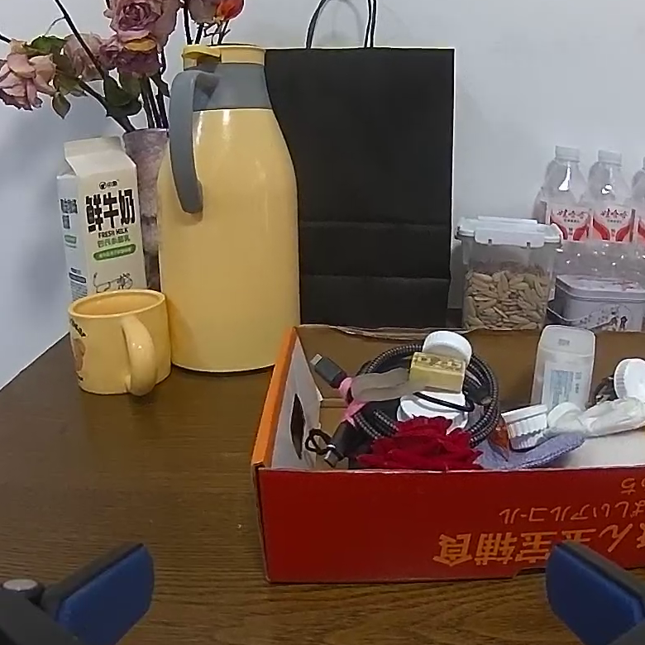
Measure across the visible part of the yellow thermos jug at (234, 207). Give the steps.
Actual span ~ 12.8 cm
Opposite edges: (158, 209), (296, 206)
Span in pixels = sqrt((296 - 158)**2 + (209 - 206)**2) = 138 px
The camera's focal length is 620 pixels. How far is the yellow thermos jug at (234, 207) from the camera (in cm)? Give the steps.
Distance = focal length * actual span / span in pixels = 620 * 12.8 / 138 = 57.5 cm
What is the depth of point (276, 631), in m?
0.28
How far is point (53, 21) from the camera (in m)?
0.65
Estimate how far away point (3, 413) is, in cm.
49.0
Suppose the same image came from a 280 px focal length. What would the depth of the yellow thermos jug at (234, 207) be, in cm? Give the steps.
Distance = focal length * actual span / span in pixels = 280 * 12.8 / 138 = 26.0 cm
